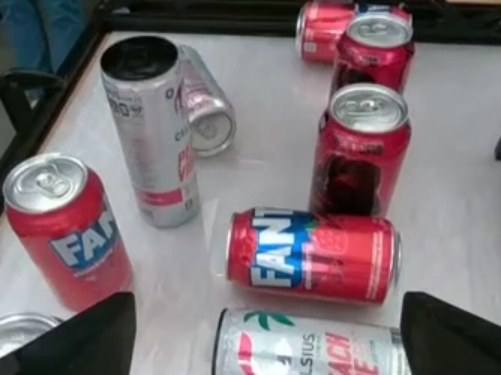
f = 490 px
The slim can near (330, 365) is placed, relative to the silver can near (141, 59), to the right in this shot.
As seen in the photo, from the smaller can near (300, 254) the gripper is off to the left.
Along the image's vertical axis, the smaller can near (300, 254) is displaced from the silver can near (141, 59) in this direction: down.
Vertical direction of the slim can near (330, 365) from the silver can near (141, 59) in the frame: down
